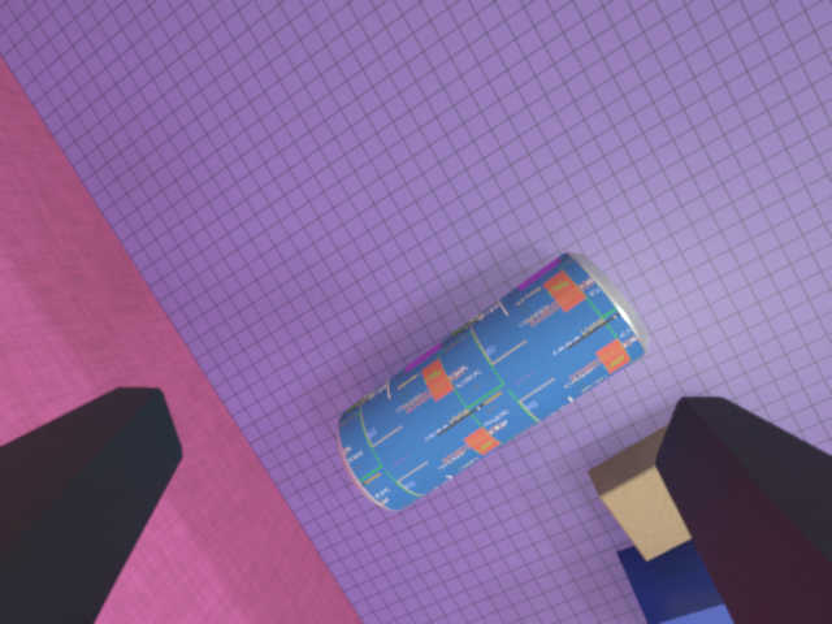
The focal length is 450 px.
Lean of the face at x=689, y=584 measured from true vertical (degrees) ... 0 deg
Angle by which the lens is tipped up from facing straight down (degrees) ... 12 deg
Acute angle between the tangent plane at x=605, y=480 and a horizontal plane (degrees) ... 90 deg
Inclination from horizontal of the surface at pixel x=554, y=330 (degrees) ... 18 deg
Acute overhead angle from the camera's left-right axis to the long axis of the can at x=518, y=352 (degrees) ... 38 deg
